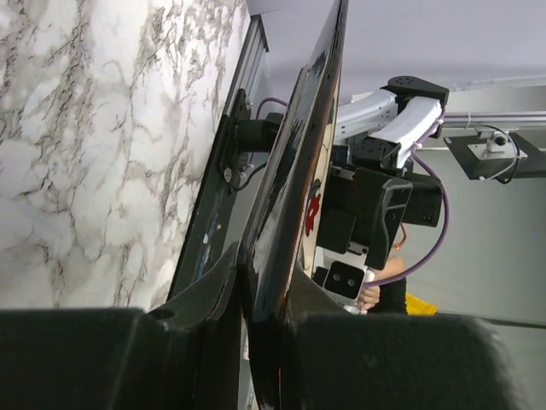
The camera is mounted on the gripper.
Compute the depth of point (503, 272) in camera coordinates. (in centimetres) Round it. Answer in a sentence.
Answer: The distance from the camera to point (503, 272) comes out to 258 cm.
Calculate the distance from point (415, 308) to point (503, 272). (in centimetres) Round it. Answer in a sentence.
Answer: As the crow flies, point (415, 308) to point (503, 272) is 94 cm.
camera distance: point (415, 308) less than point (122, 159)? True or false?
Answer: false
